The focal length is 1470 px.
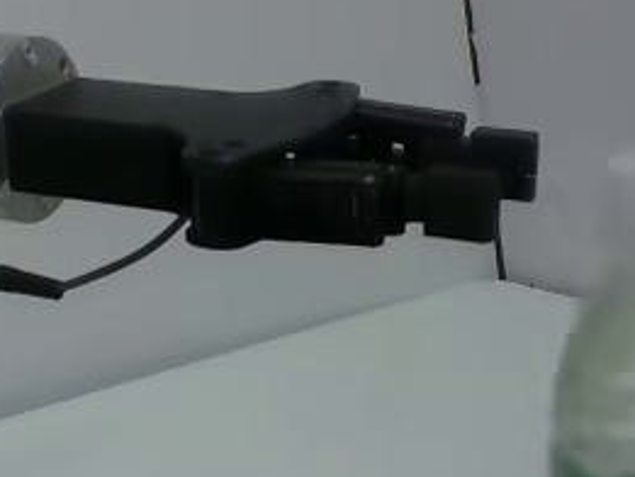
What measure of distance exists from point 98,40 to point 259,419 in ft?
0.795

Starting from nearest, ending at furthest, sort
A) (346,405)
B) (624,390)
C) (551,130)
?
(624,390)
(346,405)
(551,130)

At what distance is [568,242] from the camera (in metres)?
0.918

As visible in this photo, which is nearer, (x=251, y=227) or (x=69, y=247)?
(x=251, y=227)

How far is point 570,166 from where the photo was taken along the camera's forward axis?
0.897 meters

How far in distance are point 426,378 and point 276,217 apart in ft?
1.430

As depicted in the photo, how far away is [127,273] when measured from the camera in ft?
2.908

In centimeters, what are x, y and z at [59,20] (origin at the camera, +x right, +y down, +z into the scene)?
(-14.7, -12.4, 84.3)

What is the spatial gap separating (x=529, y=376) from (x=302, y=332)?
7.55 inches

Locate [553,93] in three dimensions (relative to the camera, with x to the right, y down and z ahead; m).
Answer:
(0.140, -0.086, 0.896)

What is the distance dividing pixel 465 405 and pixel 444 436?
43mm

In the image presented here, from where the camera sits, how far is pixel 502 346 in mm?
847

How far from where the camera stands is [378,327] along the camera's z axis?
927mm

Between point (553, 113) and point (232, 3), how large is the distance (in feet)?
0.666

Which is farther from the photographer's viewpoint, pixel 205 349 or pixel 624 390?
pixel 205 349

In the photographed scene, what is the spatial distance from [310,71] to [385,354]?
0.183 m

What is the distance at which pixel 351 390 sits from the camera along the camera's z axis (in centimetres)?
81.0

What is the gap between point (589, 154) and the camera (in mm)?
879

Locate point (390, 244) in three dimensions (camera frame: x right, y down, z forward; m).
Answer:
(0.047, 0.004, 0.961)

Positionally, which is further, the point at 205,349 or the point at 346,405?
the point at 205,349

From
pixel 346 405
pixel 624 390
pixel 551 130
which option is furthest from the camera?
pixel 551 130

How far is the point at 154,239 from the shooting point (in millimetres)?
861

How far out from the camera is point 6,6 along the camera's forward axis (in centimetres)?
82.9
